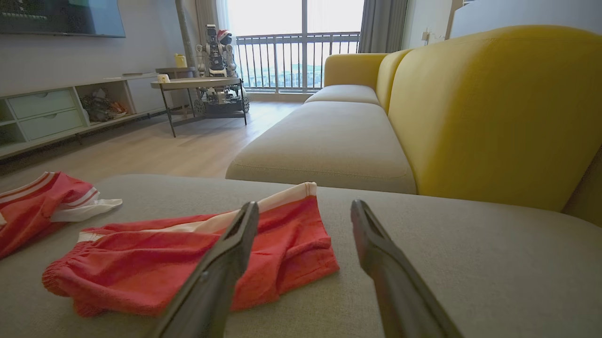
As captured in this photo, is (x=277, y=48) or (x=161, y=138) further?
(x=277, y=48)

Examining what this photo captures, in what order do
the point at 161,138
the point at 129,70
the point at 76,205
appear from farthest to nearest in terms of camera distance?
the point at 129,70 > the point at 161,138 > the point at 76,205

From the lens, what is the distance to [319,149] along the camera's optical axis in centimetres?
70.6

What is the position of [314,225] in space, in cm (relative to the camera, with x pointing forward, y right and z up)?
(31.4, 1.8, -5.1)

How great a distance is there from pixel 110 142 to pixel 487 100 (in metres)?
2.635

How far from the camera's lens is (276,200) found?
1.072ft

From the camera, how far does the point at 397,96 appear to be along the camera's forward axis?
120.6 centimetres

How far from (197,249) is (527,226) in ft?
1.564

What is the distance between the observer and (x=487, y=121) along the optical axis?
474 mm

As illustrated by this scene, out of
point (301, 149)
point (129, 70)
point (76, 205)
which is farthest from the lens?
point (129, 70)

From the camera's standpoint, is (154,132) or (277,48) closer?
(154,132)

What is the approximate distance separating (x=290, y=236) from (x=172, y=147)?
6.312 feet

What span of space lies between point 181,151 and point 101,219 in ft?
5.110

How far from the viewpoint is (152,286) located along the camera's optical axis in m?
0.220

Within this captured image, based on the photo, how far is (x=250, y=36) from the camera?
370.6cm

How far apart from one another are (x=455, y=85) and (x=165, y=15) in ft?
12.423

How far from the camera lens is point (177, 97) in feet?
9.700

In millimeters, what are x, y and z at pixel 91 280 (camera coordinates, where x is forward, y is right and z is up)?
(210, -197, -87)

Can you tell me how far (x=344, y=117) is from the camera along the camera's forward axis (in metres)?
1.105

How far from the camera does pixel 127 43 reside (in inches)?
98.25

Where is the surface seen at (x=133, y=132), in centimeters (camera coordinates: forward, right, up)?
(228.8, -168.3, 55.4)

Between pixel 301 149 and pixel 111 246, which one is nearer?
pixel 111 246

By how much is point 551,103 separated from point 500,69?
0.118 metres
